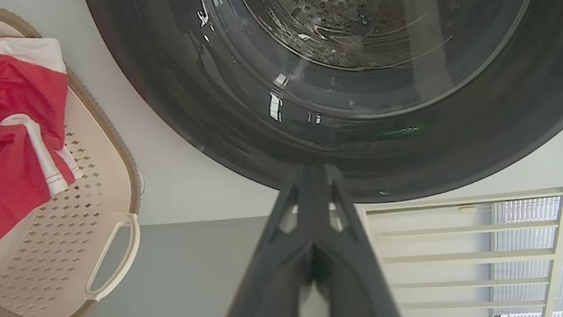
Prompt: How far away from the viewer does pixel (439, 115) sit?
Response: 42.9 cm

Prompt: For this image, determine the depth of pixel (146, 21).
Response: 40.2 cm

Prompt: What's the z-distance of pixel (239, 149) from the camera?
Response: 46.6 cm

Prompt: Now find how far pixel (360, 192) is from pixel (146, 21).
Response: 28.9 cm

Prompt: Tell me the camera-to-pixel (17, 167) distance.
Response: 44.2 cm

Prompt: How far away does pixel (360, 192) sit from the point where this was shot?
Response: 47.7 cm

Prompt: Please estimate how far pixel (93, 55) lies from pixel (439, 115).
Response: 38.9 cm

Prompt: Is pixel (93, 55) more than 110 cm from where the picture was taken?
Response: No

